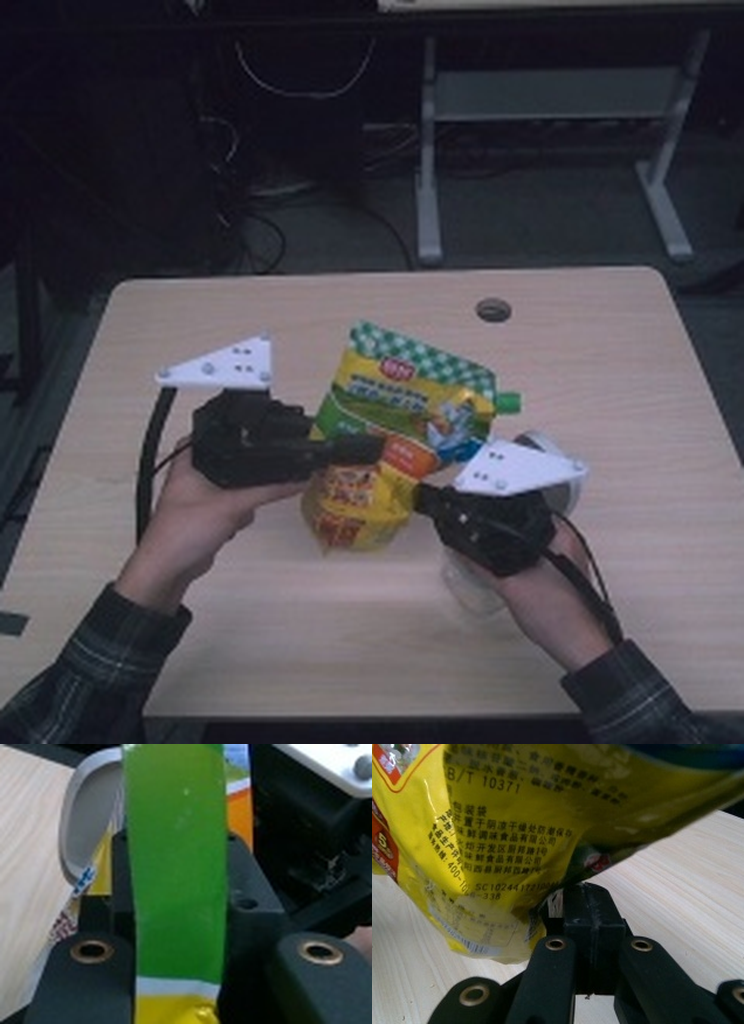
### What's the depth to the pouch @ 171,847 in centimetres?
6.7 cm.

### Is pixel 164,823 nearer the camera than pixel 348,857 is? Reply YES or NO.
YES

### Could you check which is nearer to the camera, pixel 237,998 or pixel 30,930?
Pixel 237,998 is closer.

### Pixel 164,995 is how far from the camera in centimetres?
Roughly 7.1 cm.

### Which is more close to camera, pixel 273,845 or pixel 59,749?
Pixel 273,845 is nearer the lens.

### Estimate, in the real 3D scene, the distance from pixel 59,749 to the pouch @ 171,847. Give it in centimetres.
That's roughly 152.6 cm.

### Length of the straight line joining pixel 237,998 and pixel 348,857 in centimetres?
Around 12.2 cm.

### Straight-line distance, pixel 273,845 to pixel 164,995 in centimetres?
They're about 13.1 cm apart.

